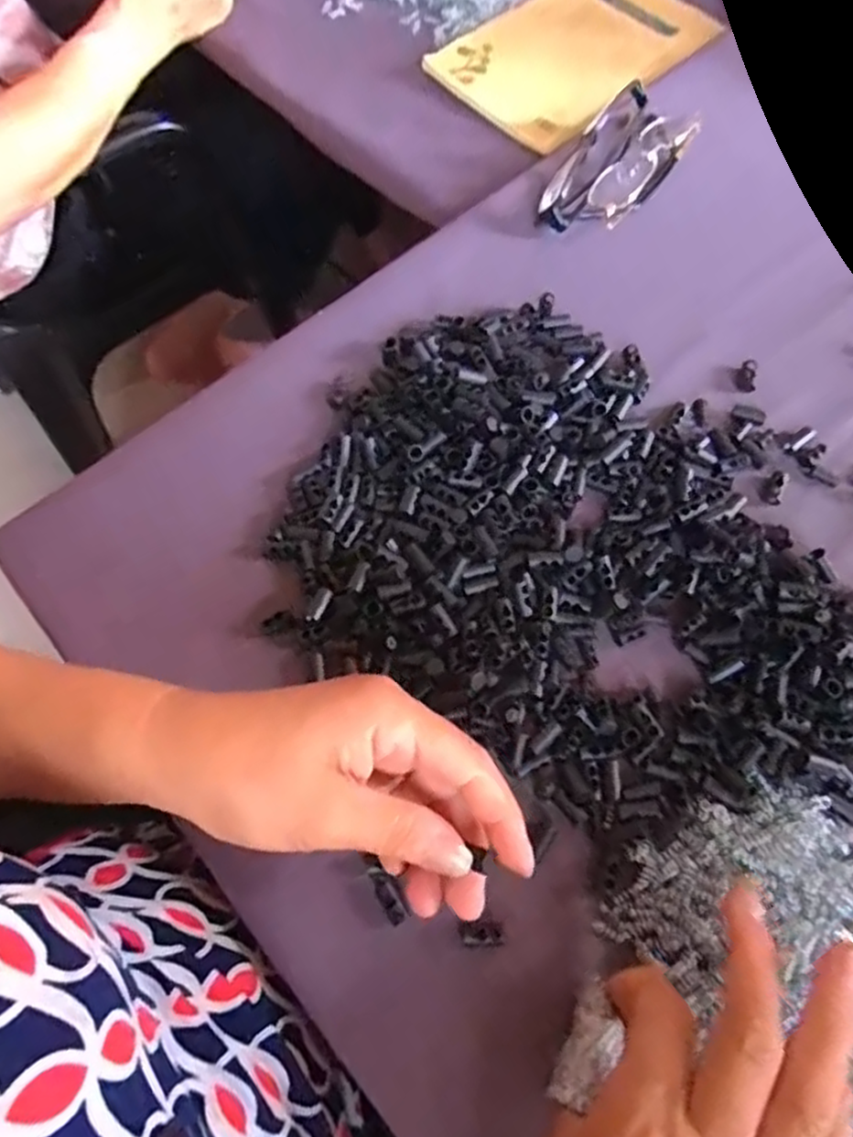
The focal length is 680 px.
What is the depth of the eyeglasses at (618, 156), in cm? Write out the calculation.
Endpoints: (640, 82), (541, 223)
Physical size ~ 11.6 cm
Size in the image = sqrt((640 - 541)**2 + (223 - 82)**2) = 172 px
Distance = focal length * physical size / size in the image = 680 * 11.6 / 172 = 45.9 cm
